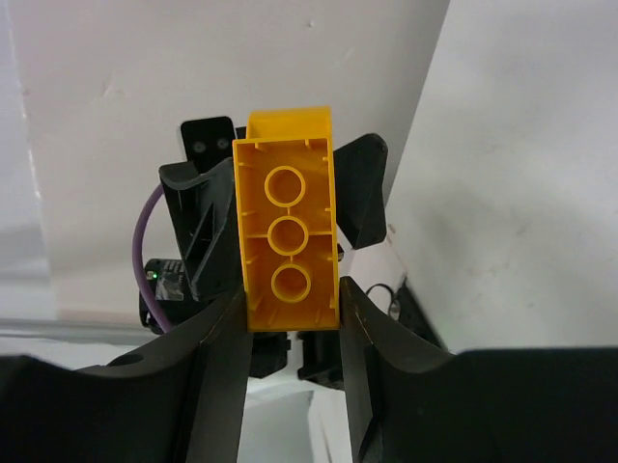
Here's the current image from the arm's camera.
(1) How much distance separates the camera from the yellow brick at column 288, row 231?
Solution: 0.128 meters
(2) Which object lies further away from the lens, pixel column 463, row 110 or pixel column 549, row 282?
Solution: pixel column 463, row 110
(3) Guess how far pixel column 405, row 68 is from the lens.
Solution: 0.586 meters
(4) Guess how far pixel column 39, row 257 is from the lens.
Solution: 0.659 meters
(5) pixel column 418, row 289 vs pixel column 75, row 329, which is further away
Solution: pixel column 75, row 329
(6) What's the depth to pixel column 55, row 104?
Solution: 0.509 meters
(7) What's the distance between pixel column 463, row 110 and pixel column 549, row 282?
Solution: 0.224 meters
